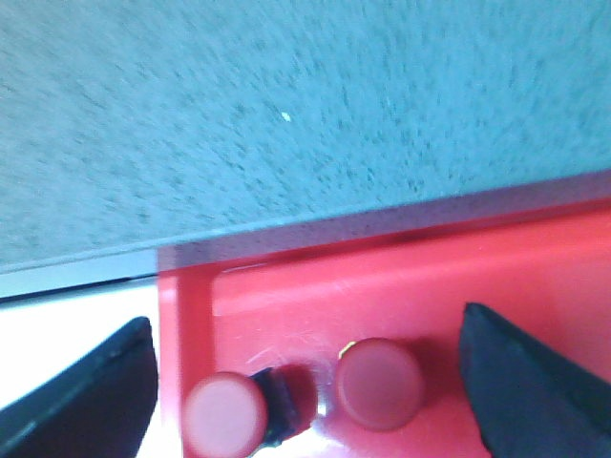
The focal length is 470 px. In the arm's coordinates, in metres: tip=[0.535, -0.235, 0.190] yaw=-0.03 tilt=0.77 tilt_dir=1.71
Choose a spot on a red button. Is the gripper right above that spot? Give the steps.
Red button: pixel (378, 376)
Going straight down, the gripper lands at: (348, 373)
Error right in the picture ≈ 0.012 m
Error up in the picture ≈ -0.002 m
Picture right, in the arm's axes = (cos(yaw), sin(yaw)) = (cos(-0.03), sin(-0.03)) = (1.000, -0.030)
Picture up, in the arm's axes = (-sin(yaw), cos(yaw)) = (0.030, 1.000)
Move = error right × picture right + error up × picture up = 0.012 × (1.000, -0.030) + (-0.002) × (0.030, 1.000) = (0.012, -0.002) m
Goal = tip + move = (0.535, -0.235) + (0.012, -0.002) = (0.547, -0.237) m
Length of the move = √(0.012² + (-0.002)²) = 0.012 m
Lined up (within 0.02 m)? 0.012 < 0.02, so yes
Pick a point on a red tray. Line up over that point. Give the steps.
Red tray: pixel (284, 309)
Going straight down, the gripper lands at: (348, 373)
Error right in the picture ≈ -0.042 m
Error up in the picture ≈ 0.044 m
Picture right, in the arm's axes = (cos(yaw), sin(yaw)) = (cos(-0.03), sin(-0.03)) = (1.000, -0.030)
Picture up, in the arm's axes = (-sin(yaw), cos(yaw)) = (0.030, 1.000)
Move = error right × picture right + error up × picture up = -0.042 × (1.000, -0.030) + 0.044 × (0.030, 1.000) = (-0.041, 0.045) m
Goal = tip + move = (0.535, -0.235) + (-0.041, 0.045) = (0.494, -0.190) m
Length of the move = √((-0.041)² + 0.045²) = 0.061 m
Lined up already (within 0.02 m)? 0.061 ≥ 0.02, so no
